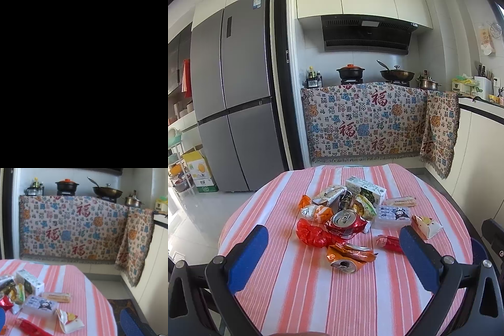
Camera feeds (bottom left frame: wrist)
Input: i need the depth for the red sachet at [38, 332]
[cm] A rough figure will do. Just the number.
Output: 26
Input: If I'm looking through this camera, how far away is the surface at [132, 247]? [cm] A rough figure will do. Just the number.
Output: 111
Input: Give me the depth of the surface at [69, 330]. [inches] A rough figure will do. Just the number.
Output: 12
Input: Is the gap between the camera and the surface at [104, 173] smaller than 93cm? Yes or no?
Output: no
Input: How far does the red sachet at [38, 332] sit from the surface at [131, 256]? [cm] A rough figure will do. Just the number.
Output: 101
